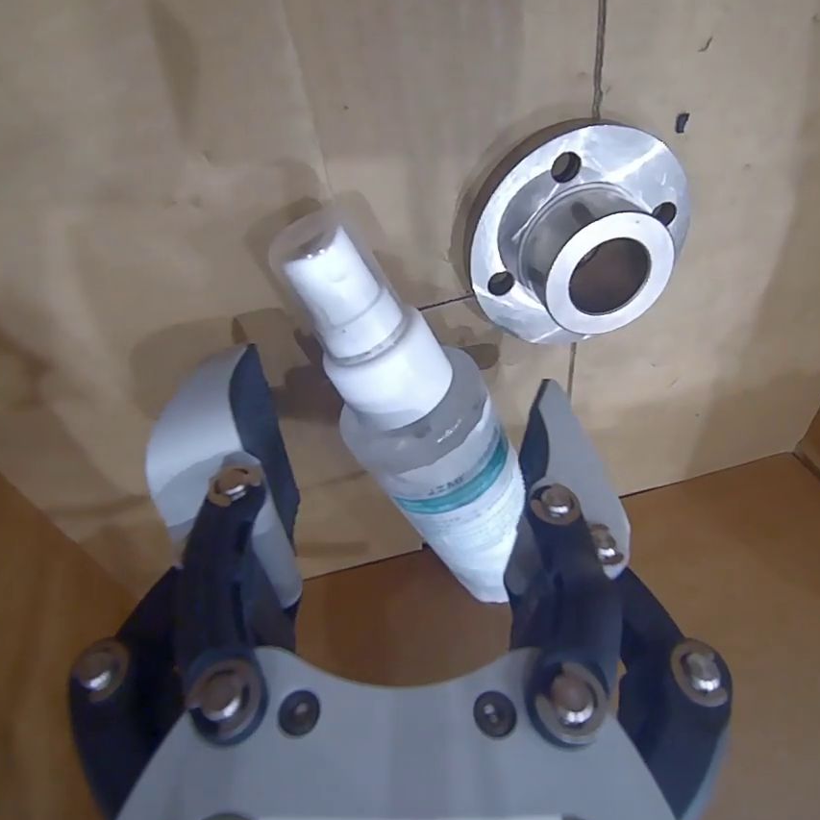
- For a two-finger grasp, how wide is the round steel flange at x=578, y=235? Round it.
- 0.06 meters
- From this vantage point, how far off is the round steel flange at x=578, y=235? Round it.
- 0.11 meters
